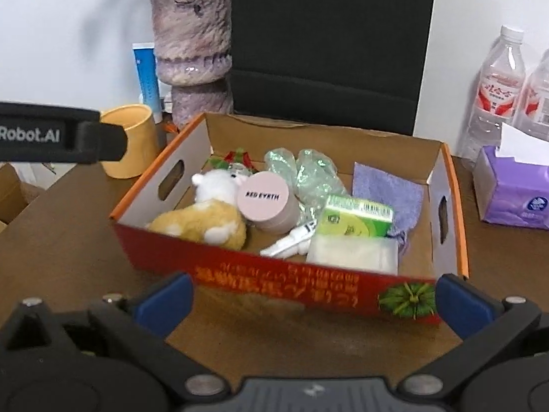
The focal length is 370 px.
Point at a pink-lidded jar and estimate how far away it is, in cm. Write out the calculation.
Position in the image: (266, 200)
Edge pixels: (248, 178), (289, 230)
Span in pixels = sqrt((289 - 248)**2 + (230 - 178)**2) = 66 px
Physical span ~ 6.9 cm
Distance from the camera = focal length * physical span / span in pixels = 370 * 6.9 / 66 = 38.7 cm
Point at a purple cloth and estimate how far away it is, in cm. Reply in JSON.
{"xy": [374, 184], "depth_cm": 45.0}
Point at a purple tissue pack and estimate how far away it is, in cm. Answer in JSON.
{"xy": [530, 196], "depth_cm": 39.8}
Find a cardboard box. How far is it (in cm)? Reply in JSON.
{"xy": [435, 252], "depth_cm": 38.0}
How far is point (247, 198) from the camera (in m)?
0.375
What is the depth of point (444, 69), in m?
0.508
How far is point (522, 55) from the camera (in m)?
0.449
